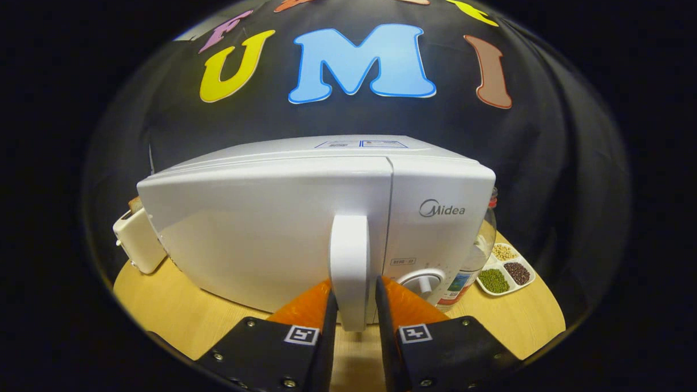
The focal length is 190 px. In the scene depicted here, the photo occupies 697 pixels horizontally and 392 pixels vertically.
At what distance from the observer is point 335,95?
1.272ft

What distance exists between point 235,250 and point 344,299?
10.1 centimetres

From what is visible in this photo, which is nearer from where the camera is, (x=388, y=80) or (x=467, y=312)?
(x=467, y=312)

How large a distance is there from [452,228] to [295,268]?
0.394ft

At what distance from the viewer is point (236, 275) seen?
6.00 inches

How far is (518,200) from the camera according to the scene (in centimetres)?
40.1

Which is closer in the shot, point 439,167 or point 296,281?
point 439,167

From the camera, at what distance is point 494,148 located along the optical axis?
0.377 meters

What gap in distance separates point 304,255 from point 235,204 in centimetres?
6.3

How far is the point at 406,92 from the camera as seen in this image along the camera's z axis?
1.172 feet

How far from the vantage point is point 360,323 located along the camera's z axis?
0.122 m

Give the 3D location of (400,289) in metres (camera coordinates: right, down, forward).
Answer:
(0.035, 0.072, 0.108)

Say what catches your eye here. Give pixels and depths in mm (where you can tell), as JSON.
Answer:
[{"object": "wooden table", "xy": [177, 313]}, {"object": "white door handle", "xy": [349, 261], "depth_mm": 94}, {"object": "microwave", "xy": [308, 216], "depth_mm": 109}]

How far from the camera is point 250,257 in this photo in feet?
0.439

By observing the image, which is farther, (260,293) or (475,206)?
(260,293)

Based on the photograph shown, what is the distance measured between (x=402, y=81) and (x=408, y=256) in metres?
0.430

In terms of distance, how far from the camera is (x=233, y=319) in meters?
0.186

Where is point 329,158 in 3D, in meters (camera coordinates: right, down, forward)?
(-0.012, -0.026, 0.110)
